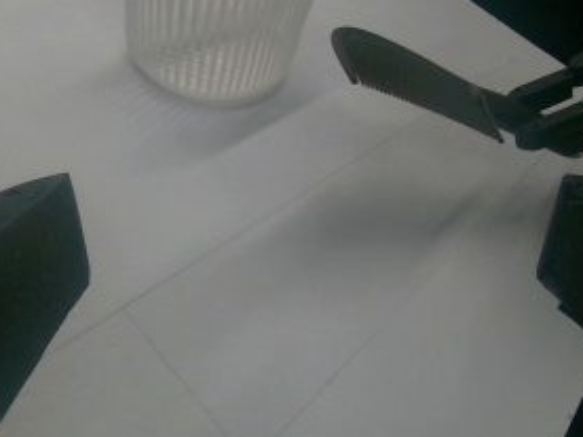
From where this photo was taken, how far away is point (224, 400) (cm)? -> Maybe 20.6 cm.
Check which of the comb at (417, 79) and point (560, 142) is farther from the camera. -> It would be point (560, 142).
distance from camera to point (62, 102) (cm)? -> It's about 28.4 cm away.
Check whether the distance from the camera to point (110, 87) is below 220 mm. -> no
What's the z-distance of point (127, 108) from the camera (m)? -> Depth: 0.298 m.
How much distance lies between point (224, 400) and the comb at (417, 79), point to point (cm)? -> Best guess: 18.2 cm.
